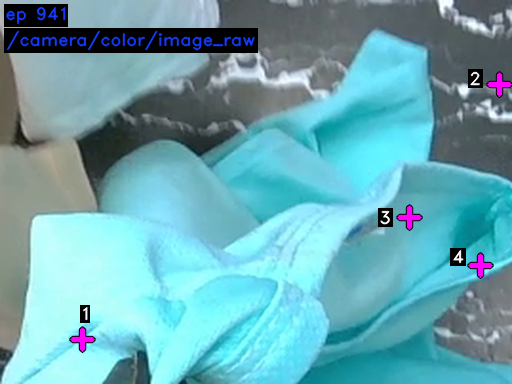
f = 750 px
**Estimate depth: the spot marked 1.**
14cm

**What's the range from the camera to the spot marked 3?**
31cm

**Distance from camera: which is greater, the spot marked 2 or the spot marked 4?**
the spot marked 2

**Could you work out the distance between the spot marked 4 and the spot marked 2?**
19cm

